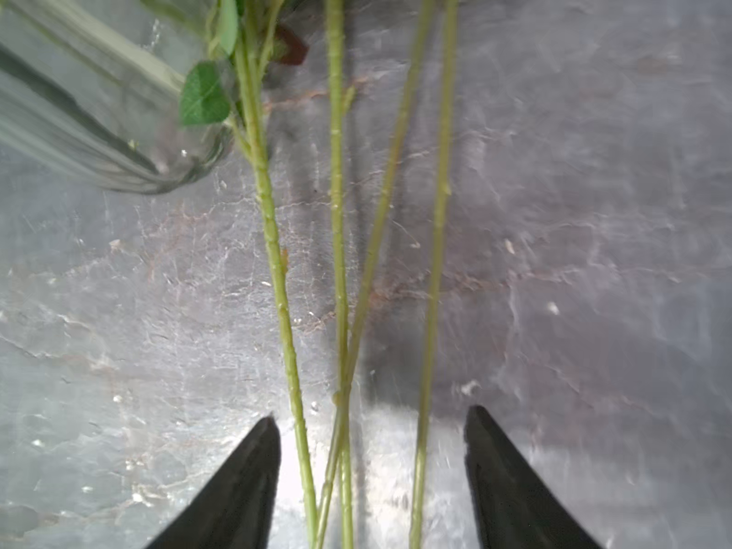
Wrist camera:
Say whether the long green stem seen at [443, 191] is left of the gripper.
no
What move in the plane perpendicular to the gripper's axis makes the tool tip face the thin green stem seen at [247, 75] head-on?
5.2 centimetres to the left and 9.7 centimetres up to line up with the thin green stem seen at [247, 75].
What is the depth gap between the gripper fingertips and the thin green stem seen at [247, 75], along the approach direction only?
Still 8.7 centimetres.
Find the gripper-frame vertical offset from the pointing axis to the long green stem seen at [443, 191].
The long green stem seen at [443, 191] is 5.3 centimetres up.
